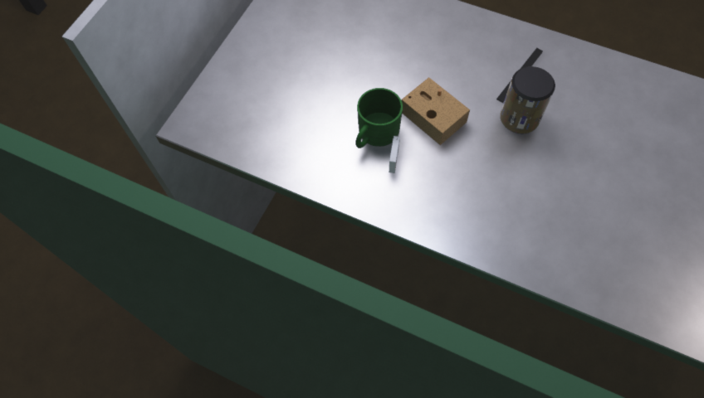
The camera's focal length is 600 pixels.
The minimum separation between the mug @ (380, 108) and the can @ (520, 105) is 19 cm.
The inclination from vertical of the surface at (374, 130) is 1 degree.
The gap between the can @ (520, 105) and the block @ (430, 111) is 6 cm.
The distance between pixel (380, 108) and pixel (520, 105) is 25 cm.
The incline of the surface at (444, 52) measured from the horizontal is 0 degrees.
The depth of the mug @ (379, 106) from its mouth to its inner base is 7 cm.
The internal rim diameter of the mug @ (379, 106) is 7 cm.
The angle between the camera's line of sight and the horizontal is 63 degrees.
